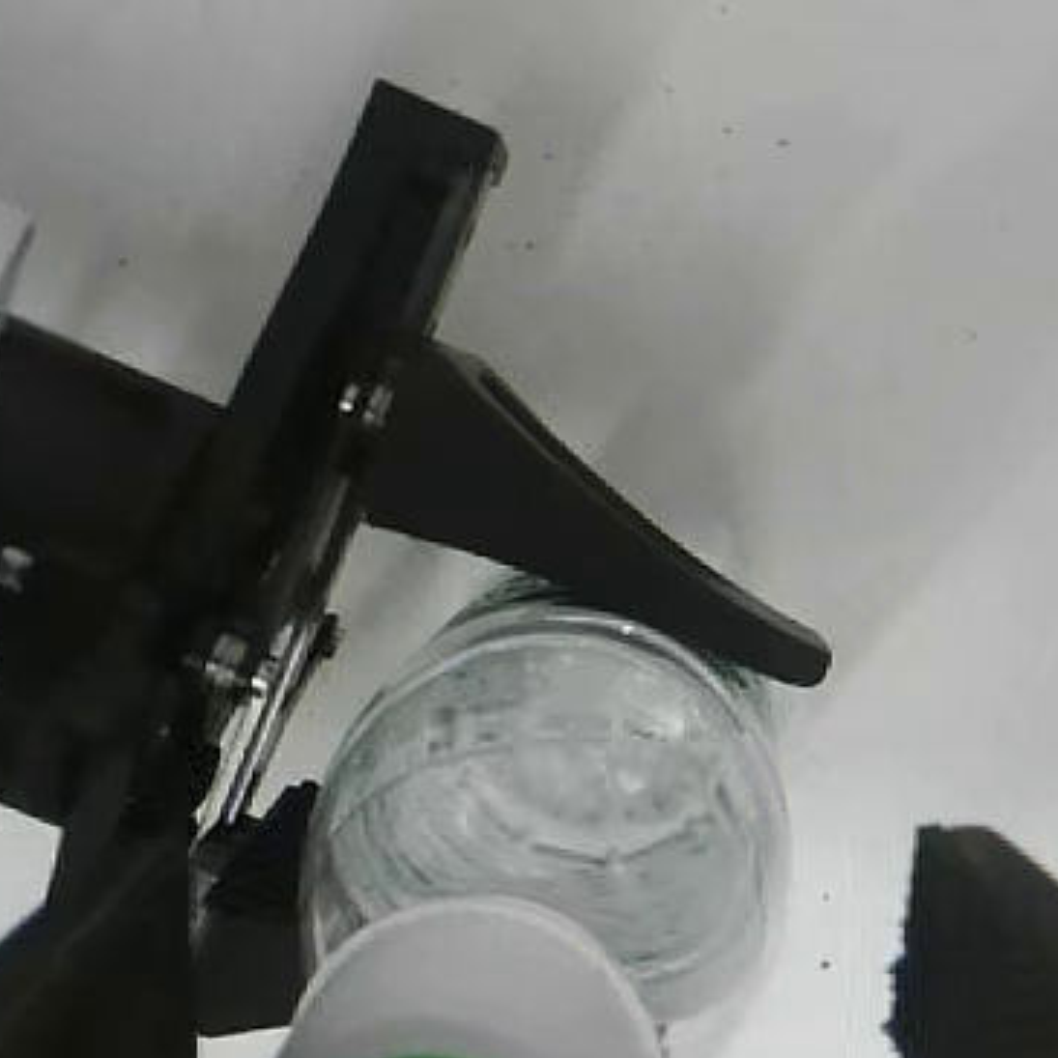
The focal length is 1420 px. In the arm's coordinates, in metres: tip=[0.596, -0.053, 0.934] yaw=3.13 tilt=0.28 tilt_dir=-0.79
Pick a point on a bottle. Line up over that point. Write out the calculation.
Bottle: pixel (555, 769)
Going straight down, the gripper lands at: (552, 940)
Offset right in the image ≈ -0.009 m
Offset up in the image ≈ -0.003 m
Image right, in the arm's axes = (cos(yaw), sin(yaw)) = (cos(3.13), sin(3.13)) = (-1.000, 0.012)
Image up, in the arm's axes = (-sin(yaw), cos(yaw)) = (-0.012, -1.000)
Move = offset right × image right + offset up × image up = -0.009 × (-1.000, 0.012) + (-0.003) × (-0.012, -1.000) = (0.009, 0.003) m
Goal = tip + move = (0.596, -0.053) + (0.009, 0.003) = (0.605, -0.050) m
Distance to move = √(0.009² + 0.003²) = 0.009 m
Lined up before the move (within 0.02 m)? 0.009 < 0.02, so yes
